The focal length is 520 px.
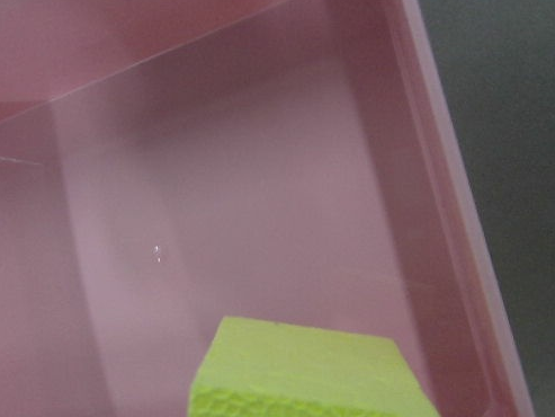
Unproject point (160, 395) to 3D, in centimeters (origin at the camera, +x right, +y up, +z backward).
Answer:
(-7.1, -11.4, -31.2)

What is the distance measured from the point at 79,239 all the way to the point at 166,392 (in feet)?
0.366

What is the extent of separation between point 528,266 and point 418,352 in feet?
0.218

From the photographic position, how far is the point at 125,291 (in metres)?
0.319

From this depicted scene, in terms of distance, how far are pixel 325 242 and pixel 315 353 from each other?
123 mm

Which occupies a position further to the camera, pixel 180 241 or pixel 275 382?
pixel 180 241

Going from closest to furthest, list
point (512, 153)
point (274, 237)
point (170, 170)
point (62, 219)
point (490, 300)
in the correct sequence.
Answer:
point (490, 300) → point (512, 153) → point (274, 237) → point (170, 170) → point (62, 219)

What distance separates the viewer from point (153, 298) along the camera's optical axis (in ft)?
1.024

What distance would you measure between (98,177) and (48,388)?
0.481ft

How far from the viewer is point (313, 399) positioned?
0.130 metres

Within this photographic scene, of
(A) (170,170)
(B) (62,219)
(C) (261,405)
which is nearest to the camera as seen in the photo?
(C) (261,405)

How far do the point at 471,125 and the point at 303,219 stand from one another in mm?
95

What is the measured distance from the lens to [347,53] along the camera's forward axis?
0.274 metres

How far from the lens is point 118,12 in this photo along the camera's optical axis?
0.257 meters

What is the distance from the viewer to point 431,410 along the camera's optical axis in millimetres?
131

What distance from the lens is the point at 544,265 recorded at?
0.249 meters

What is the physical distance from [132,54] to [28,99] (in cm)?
8.1

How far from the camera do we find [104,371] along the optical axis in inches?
12.81

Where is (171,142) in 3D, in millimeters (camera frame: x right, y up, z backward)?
(-63, 39, -307)

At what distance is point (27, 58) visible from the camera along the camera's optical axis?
10.87 inches

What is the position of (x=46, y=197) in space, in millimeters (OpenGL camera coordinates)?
(-153, 7, -337)

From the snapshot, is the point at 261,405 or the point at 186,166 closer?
the point at 261,405
